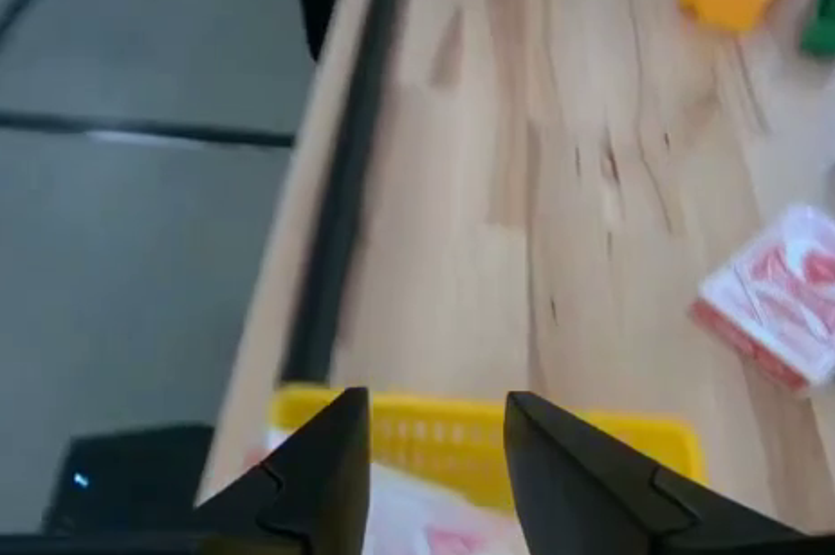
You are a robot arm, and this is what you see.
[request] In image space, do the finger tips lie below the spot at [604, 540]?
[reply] no
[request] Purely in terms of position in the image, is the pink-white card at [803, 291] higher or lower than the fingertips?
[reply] higher
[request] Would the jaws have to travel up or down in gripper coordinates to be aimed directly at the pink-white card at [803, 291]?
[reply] down
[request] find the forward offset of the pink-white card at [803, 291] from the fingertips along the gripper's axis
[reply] roughly 17.2 cm
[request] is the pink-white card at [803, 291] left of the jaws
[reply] no
